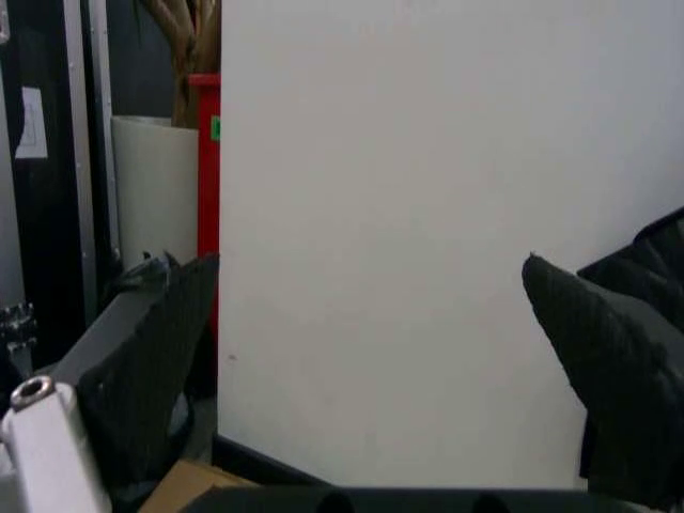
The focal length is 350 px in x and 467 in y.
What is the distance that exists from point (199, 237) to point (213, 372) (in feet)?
0.74

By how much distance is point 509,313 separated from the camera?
0.49m

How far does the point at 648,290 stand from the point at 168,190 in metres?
0.91

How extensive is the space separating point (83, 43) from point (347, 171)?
979 mm

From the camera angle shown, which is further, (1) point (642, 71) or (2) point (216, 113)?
(2) point (216, 113)

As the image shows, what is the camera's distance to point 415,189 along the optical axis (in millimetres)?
507

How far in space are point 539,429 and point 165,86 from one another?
4.095ft

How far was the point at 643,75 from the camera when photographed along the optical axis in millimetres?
404

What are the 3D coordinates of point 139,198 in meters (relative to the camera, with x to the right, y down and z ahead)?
(-0.503, -0.121, 0.868)

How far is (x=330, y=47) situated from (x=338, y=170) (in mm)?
135

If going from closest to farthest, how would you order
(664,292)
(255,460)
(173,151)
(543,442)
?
1. (664,292)
2. (543,442)
3. (255,460)
4. (173,151)

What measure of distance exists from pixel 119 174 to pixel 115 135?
76 mm

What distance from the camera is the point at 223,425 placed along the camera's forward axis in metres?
0.70

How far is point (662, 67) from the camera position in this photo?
0.40 meters

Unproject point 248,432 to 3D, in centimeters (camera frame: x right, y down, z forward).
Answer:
(-17.9, 25.1, 68.4)

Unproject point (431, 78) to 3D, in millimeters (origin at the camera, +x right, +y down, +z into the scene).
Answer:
(127, -190, 476)

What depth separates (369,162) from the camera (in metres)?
0.52

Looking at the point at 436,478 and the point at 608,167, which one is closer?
the point at 608,167

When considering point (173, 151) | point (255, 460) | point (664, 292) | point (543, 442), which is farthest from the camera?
point (173, 151)

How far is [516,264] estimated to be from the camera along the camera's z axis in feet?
1.58

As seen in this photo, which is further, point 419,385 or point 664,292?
point 419,385

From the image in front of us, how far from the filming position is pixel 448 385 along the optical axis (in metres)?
0.54

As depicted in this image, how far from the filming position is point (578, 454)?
0.50m
